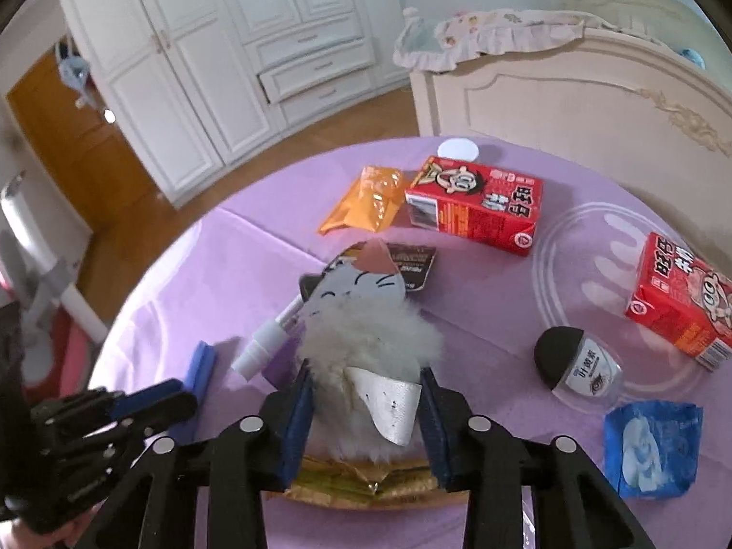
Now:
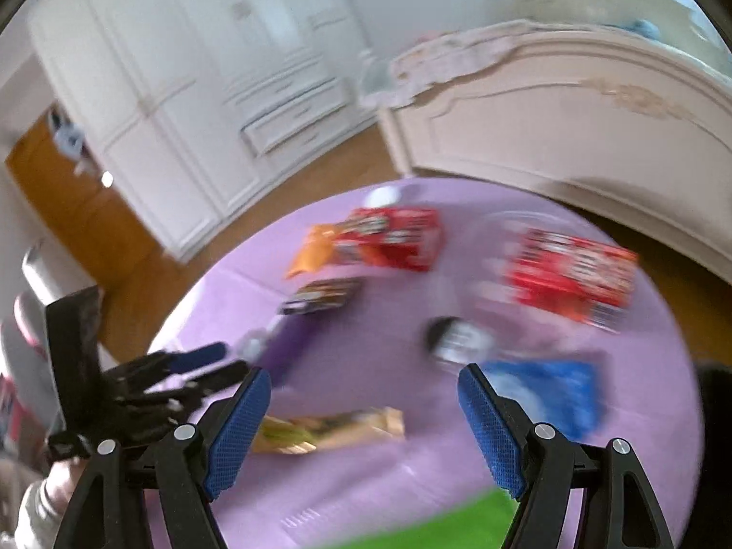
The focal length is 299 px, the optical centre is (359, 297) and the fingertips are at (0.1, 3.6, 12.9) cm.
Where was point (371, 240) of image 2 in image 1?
[464, 201]
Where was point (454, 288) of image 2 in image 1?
[561, 288]
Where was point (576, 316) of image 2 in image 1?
[692, 350]
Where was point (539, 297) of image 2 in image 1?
[664, 321]
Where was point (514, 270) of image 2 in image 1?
[641, 280]
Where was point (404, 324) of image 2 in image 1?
[504, 328]
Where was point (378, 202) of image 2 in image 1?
[456, 154]
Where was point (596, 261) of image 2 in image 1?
[714, 290]
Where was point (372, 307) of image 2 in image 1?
[455, 295]
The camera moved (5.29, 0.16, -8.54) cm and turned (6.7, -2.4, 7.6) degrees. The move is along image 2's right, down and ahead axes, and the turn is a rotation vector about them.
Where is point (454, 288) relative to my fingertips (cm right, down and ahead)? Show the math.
Match in image 1: (561, 288)
Lens distortion: too large to triangulate
Estimated depth ≈ 23.1 cm
Right of the camera ≈ 7.6 cm
Down from the camera ≈ -0.7 cm
From the fingertips = (right, down, depth) - fingertips = (7.6, -0.7, 23.1) - (0.1, 3.6, 12.9) = (7.5, -4.3, 10.2) cm
Would closing now pinch that exact spot? no
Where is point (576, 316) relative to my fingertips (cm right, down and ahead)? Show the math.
Match in image 1: (692, 350)
Lens distortion: too large to triangulate
Estimated depth ≈ 16.4 cm
Right of the camera ≈ 14.8 cm
Down from the camera ≈ 1.3 cm
From the fingertips = (right, down, depth) - fingertips = (14.8, 1.3, 16.4) - (0.1, 3.6, 12.9) = (14.7, -2.3, 3.5) cm
Would closing now pinch that exact spot? no
